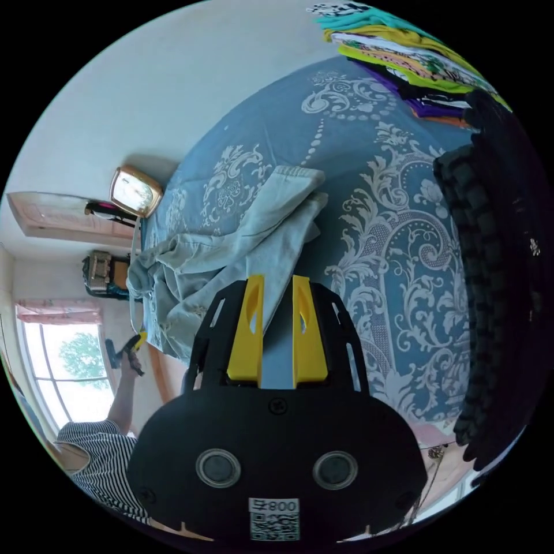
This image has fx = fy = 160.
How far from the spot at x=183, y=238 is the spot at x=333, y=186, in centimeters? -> approx 46.8 centimeters
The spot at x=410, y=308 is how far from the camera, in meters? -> It's 0.153 meters away.
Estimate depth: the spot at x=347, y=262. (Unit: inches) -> The depth is 7.9 inches.
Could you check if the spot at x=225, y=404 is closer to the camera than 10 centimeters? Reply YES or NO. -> YES
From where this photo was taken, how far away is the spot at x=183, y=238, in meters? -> I'd say 0.463 meters.
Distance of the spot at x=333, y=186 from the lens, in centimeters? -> I'd estimate 21.0 centimeters.
